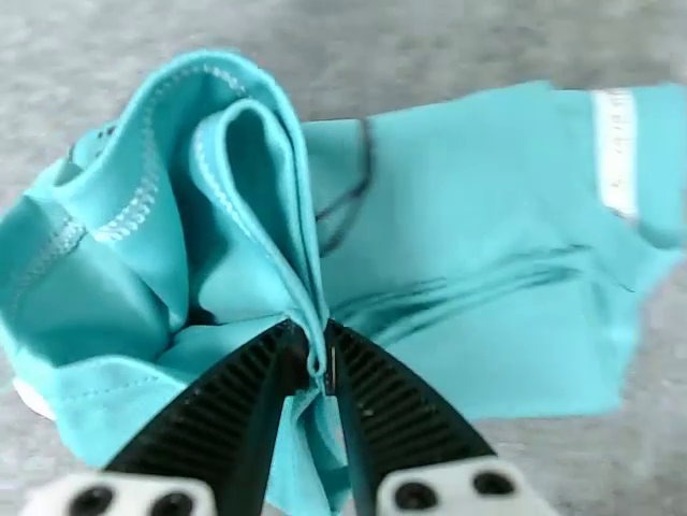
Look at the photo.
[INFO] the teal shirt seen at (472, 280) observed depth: 17.5 cm
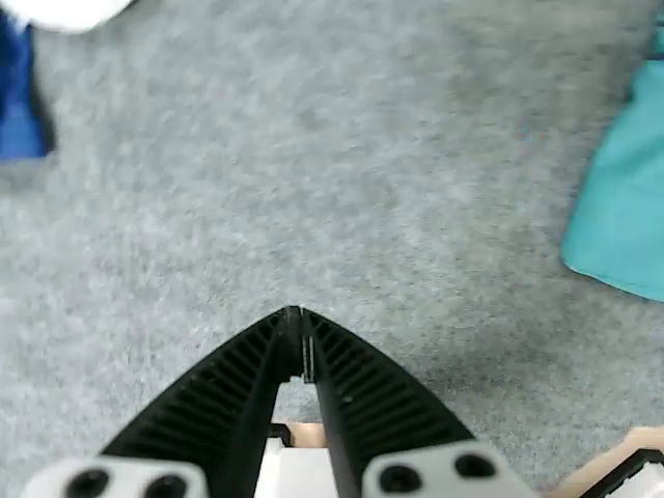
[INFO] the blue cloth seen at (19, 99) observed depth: 19.9 cm
